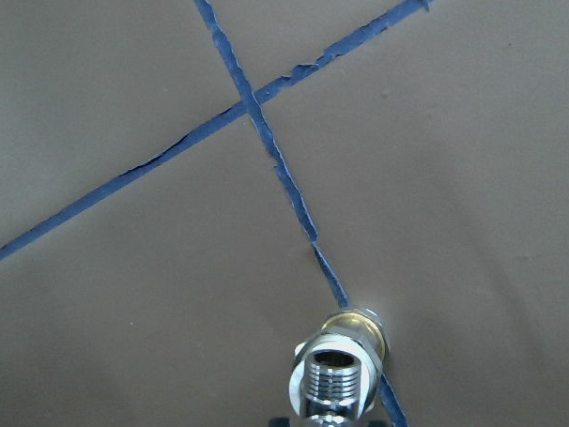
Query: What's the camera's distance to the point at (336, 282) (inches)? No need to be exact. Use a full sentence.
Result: Seen from the camera, the point at (336, 282) lies at a depth of 11 in.
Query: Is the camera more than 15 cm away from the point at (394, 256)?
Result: Yes.
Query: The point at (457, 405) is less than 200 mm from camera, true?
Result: No.
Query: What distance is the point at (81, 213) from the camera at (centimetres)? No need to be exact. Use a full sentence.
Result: The distance from the camera to the point at (81, 213) is 34 cm.
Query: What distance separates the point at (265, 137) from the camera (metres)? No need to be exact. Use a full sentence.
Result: Along the camera's viewing axis, the point at (265, 137) is 0.30 m out.
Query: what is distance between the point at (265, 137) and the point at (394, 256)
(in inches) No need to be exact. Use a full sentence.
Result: Measured in 3D, the distance from the point at (265, 137) to the point at (394, 256) is 5 in.
